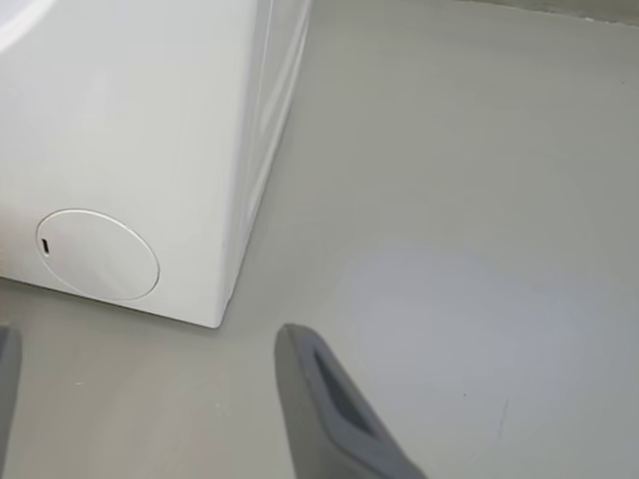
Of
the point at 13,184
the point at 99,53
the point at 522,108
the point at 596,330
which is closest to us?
the point at 99,53

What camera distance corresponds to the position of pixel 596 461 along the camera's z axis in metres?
0.53

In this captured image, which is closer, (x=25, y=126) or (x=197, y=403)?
(x=25, y=126)

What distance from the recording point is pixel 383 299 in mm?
600

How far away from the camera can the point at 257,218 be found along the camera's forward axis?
0.65 meters

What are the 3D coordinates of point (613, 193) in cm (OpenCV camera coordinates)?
(28.1, -4.5, 75.8)

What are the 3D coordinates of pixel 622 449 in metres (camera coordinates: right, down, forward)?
(0.206, 0.149, 0.538)

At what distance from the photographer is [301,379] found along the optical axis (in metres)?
0.10

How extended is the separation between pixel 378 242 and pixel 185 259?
0.23 m

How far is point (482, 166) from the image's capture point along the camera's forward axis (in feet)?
2.50

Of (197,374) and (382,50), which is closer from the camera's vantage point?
(197,374)

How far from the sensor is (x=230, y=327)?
54.6 centimetres

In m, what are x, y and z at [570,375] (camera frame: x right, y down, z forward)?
(0.185, 0.106, 0.577)

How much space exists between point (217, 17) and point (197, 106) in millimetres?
57

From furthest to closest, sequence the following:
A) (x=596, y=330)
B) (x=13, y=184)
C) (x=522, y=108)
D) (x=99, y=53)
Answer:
(x=522, y=108) > (x=596, y=330) > (x=13, y=184) > (x=99, y=53)

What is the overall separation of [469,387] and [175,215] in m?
0.27

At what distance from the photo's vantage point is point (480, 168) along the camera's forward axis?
75.8cm

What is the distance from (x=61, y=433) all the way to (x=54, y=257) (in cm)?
13.5

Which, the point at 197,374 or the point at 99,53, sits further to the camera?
the point at 197,374

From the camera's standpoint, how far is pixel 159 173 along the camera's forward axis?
0.42 metres

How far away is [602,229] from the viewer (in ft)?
2.34

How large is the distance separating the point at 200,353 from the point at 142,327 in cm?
5.4

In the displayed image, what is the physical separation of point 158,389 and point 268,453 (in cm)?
9.4
